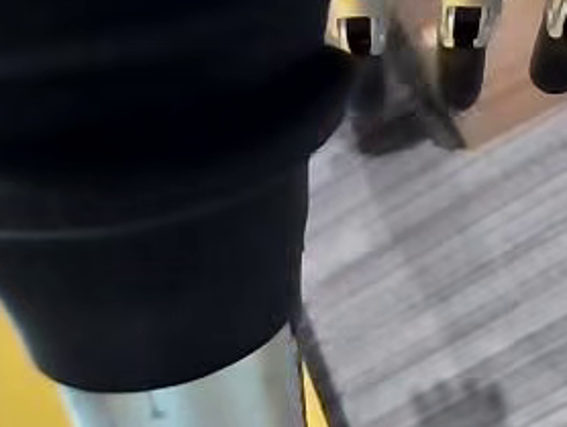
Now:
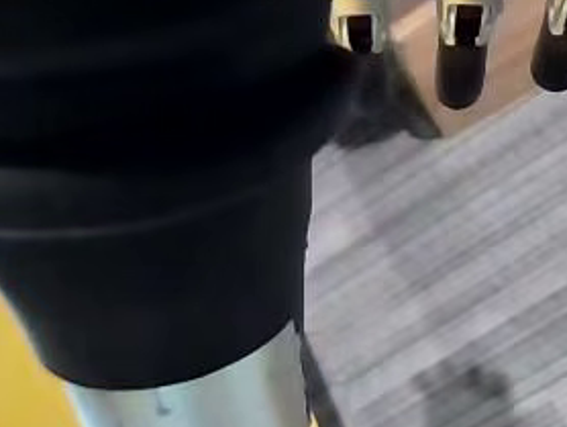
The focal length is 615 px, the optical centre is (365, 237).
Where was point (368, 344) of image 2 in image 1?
[382, 354]
